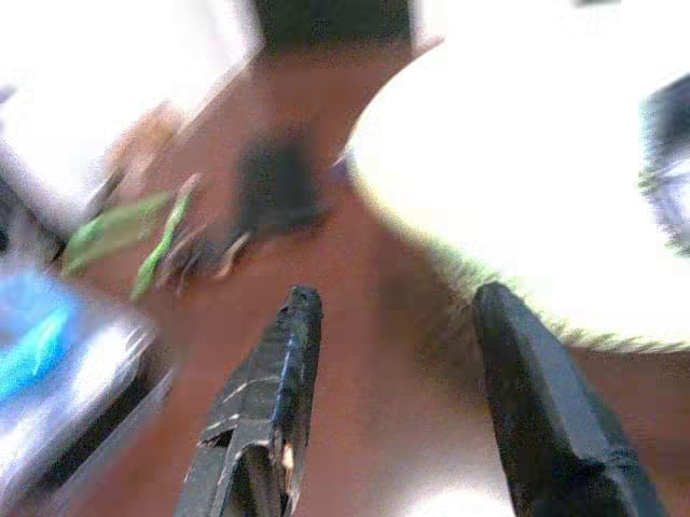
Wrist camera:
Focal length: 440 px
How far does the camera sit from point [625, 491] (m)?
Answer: 0.055 metres.
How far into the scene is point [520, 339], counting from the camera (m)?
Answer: 0.077 metres.
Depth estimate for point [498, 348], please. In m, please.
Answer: 0.085 metres.
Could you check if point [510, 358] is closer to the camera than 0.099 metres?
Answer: Yes.
